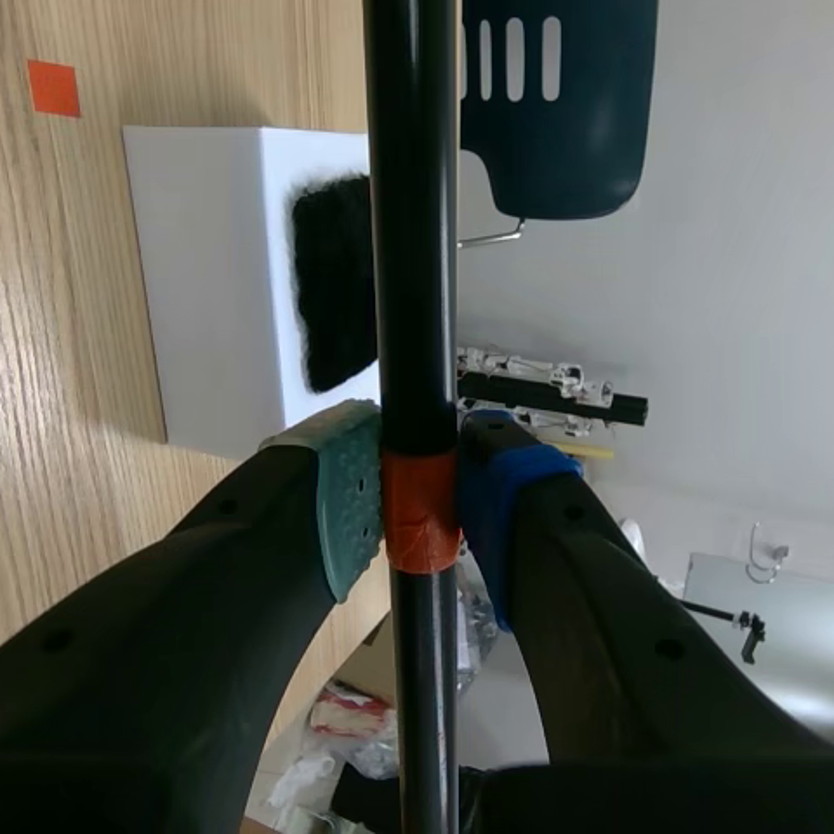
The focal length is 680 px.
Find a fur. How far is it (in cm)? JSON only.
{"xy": [332, 285], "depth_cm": 32.1}
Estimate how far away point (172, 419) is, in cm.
34.0
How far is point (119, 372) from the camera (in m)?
0.32
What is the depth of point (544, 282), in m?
1.85
